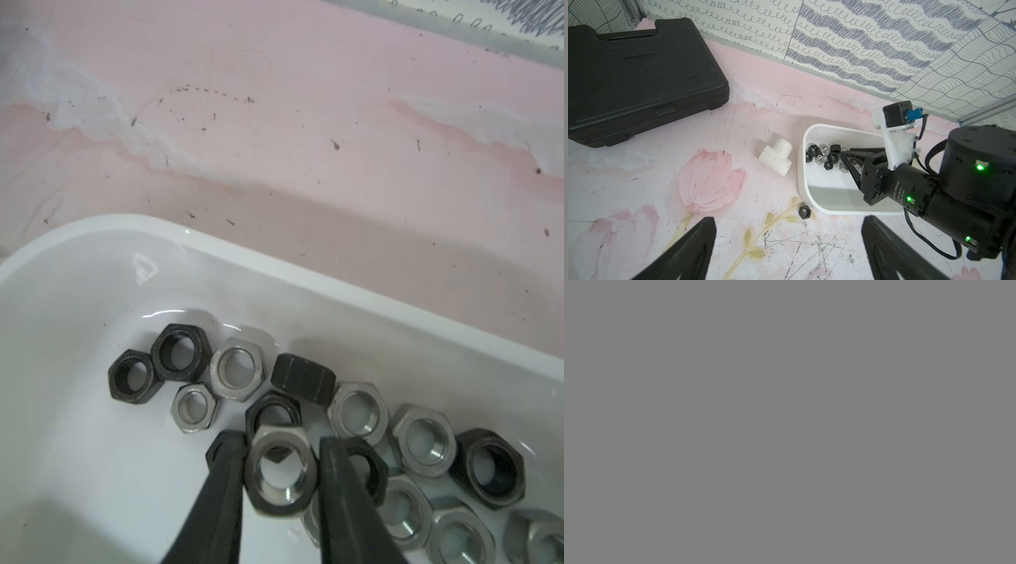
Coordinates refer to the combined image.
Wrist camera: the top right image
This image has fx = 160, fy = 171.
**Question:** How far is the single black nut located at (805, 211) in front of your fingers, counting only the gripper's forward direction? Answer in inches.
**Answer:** About 6 in

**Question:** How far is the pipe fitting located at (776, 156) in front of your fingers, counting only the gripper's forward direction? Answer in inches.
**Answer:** About 8 in

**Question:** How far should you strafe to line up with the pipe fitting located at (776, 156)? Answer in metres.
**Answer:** Left by 0.03 m

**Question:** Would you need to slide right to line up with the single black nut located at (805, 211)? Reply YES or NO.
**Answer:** YES

